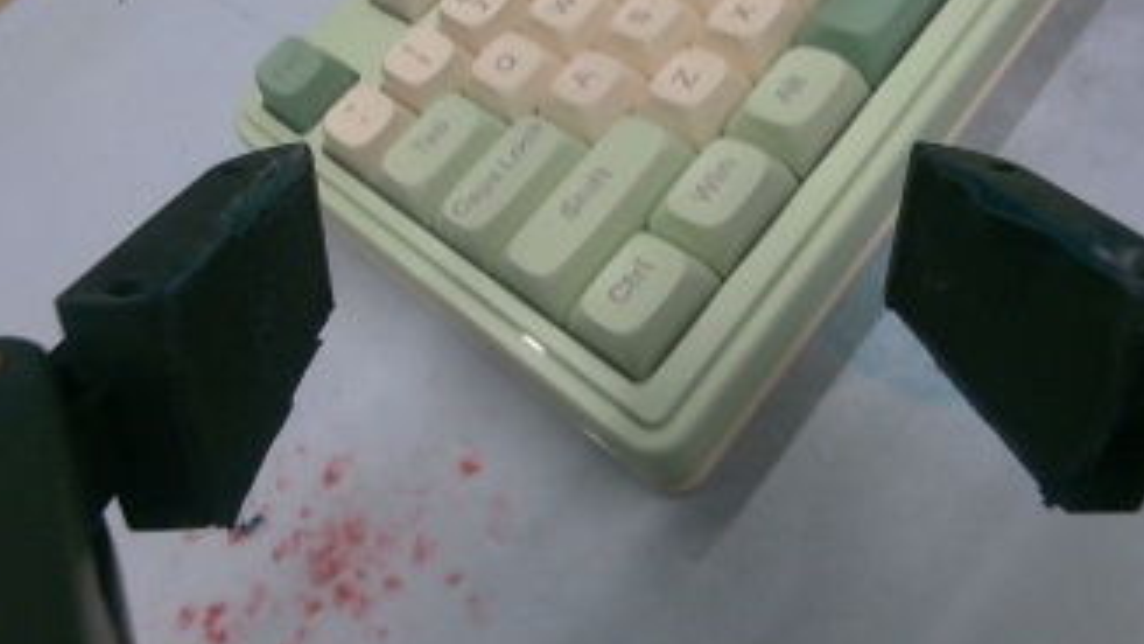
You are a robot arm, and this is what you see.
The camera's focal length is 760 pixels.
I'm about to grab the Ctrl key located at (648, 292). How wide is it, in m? Roughly 0.016 meters.
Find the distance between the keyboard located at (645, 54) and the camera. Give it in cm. Roughly 15.5 centimeters.
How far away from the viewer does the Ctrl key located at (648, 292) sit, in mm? Roughly 126 millimeters.
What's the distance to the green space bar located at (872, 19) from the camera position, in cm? Roughly 14.0 centimeters.
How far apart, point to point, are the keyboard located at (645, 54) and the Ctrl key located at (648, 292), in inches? Roughly 2.1 inches.
